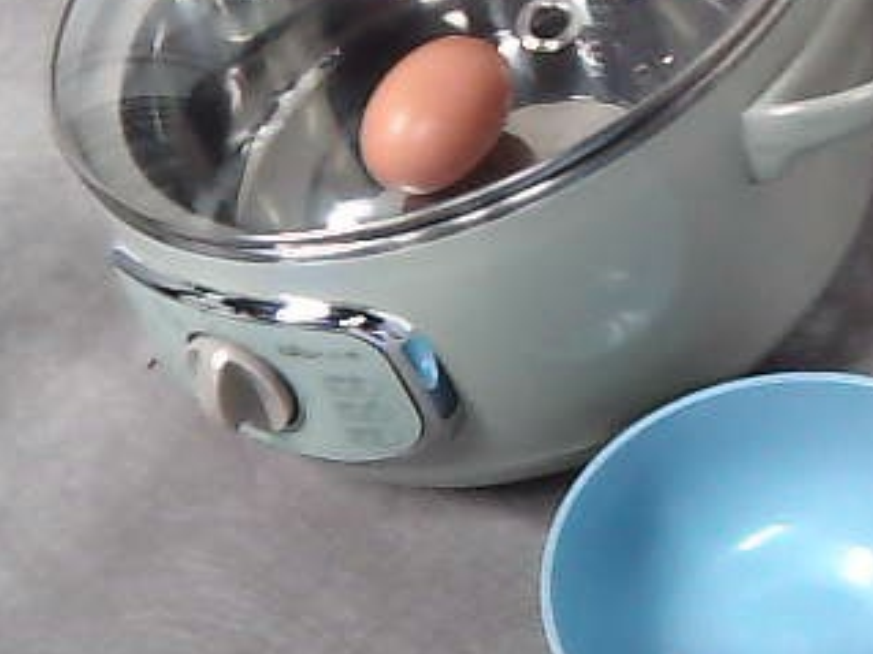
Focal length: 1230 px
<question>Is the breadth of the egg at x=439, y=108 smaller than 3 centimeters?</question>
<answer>no</answer>
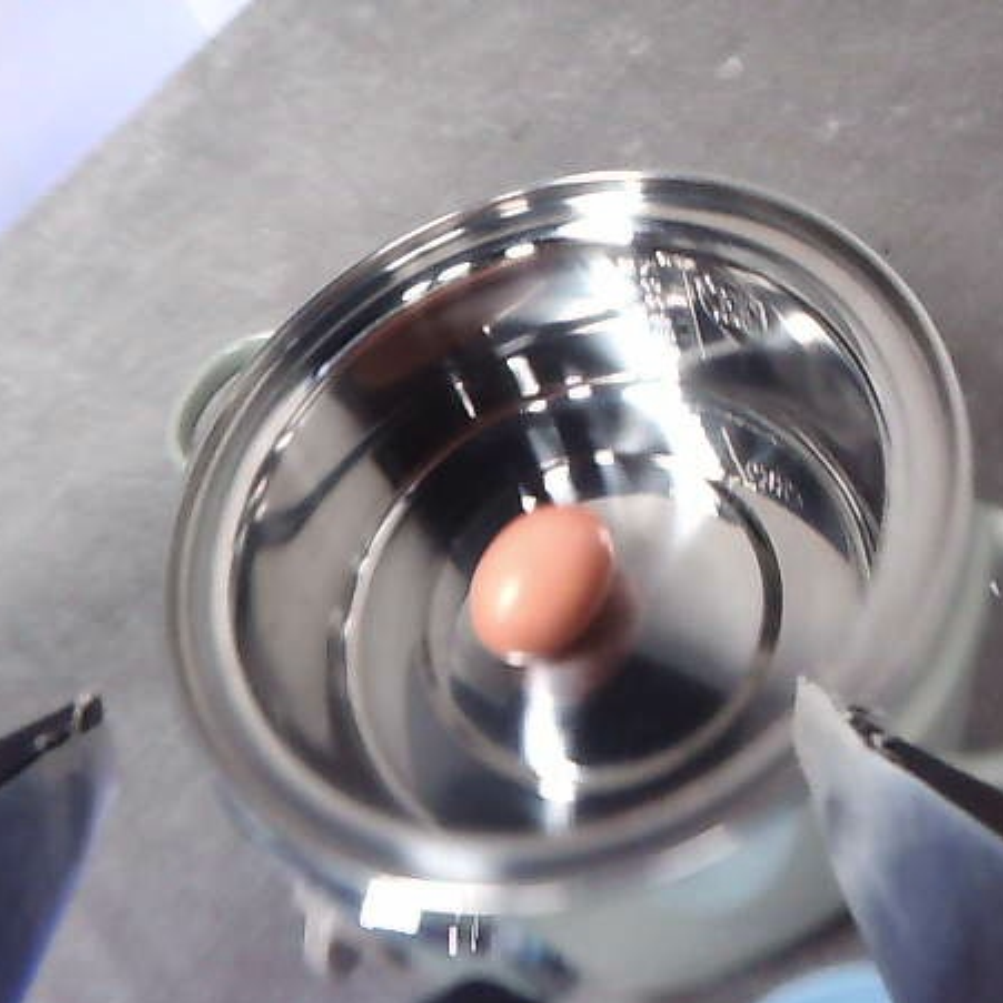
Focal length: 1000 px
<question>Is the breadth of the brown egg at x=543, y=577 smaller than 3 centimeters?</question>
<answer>no</answer>
